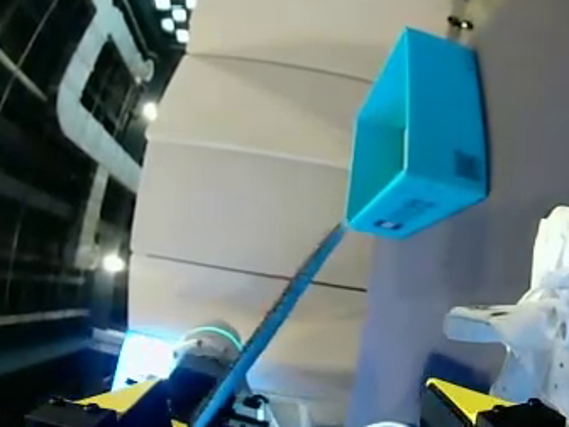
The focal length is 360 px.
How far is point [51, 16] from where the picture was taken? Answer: It's about 3.59 metres away.
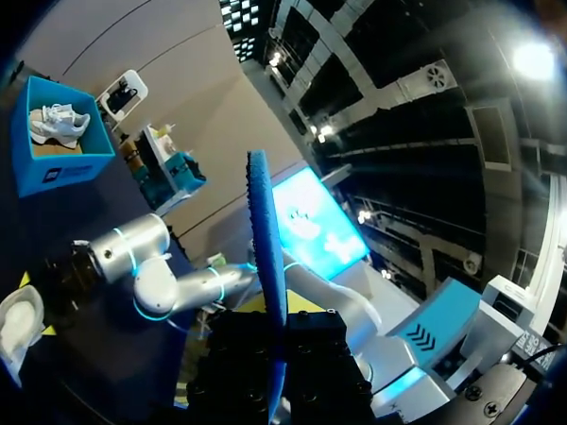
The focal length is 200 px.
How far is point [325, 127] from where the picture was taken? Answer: It's about 6.62 metres away.
